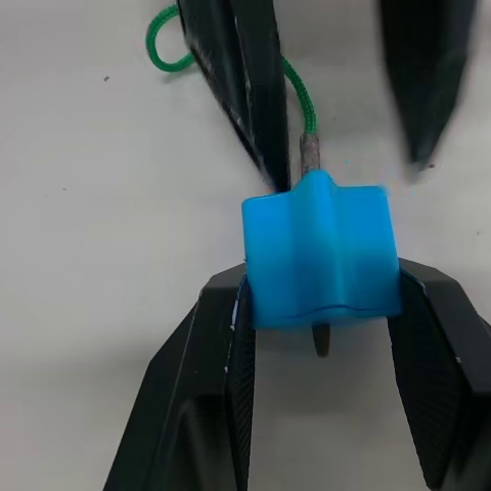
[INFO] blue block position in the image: [321, 251]
